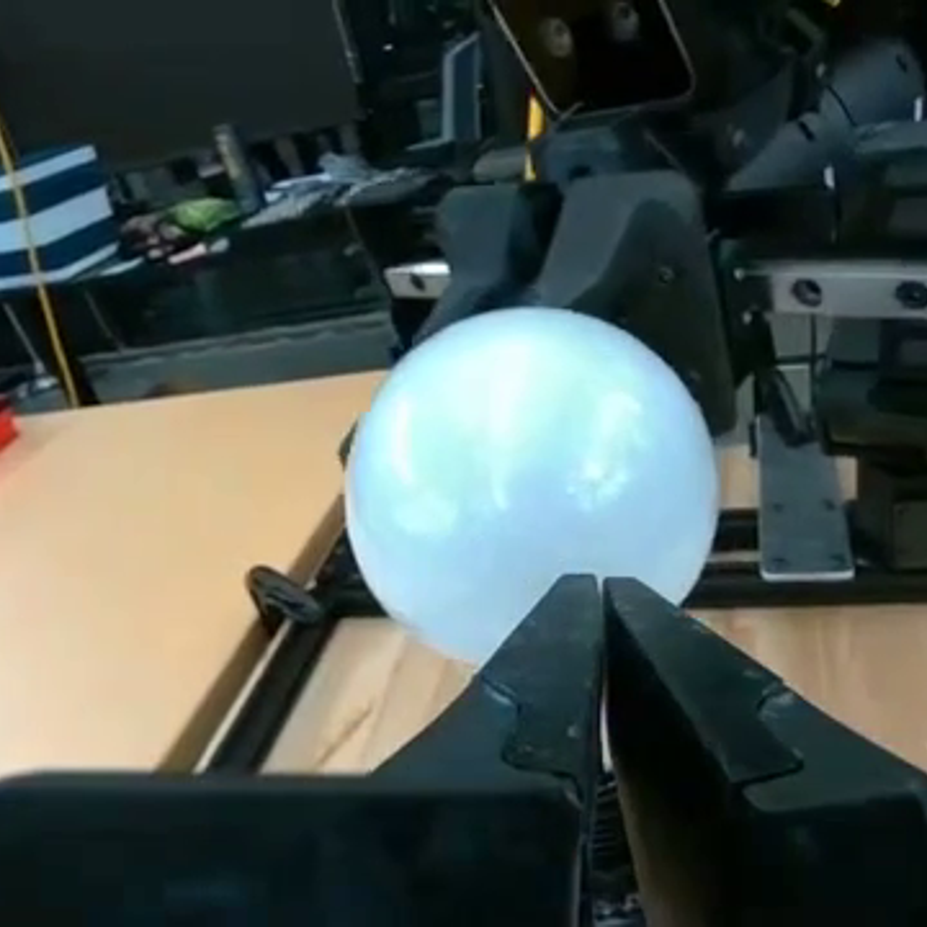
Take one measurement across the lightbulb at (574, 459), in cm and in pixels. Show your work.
Physical size ≈ 6.1 cm
Edge pixels: (349, 530), (701, 419)
Size in the image = √((701 − 349)² + (530 − 419)²) = 369 px
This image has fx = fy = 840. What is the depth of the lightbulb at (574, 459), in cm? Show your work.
Depth = focal length × physical size / size in the image = 840 × 6.1 / 369 = 13.9 cm
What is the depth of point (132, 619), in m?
0.62
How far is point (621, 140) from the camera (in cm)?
18.0
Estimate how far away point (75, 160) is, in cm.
185.9
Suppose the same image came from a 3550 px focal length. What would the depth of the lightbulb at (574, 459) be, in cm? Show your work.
Depth = focal length × physical size / size in the image = 3550 × 6.1 / 369 = 58.7 cm
